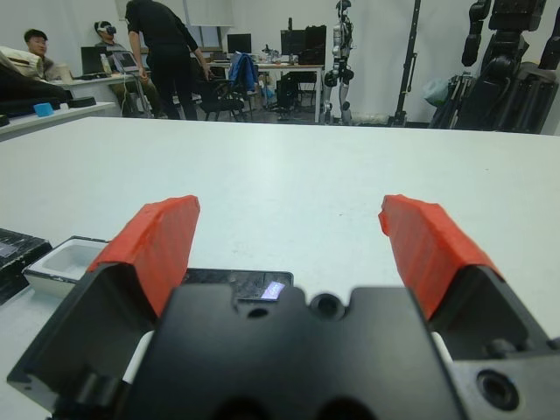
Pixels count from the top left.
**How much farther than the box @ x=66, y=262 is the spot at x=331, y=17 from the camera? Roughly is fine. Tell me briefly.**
Depth-wise, the spot at x=331, y=17 exceeds the box @ x=66, y=262 by 246 centimeters.

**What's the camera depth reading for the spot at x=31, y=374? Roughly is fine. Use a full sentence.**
The distance between the lens and the spot at x=31, y=374 is 5 centimeters.

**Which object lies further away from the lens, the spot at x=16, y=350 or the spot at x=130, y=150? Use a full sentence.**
Ranking the spot at x=16, y=350 and the spot at x=130, y=150 by depth, the farther comes out as the spot at x=130, y=150.

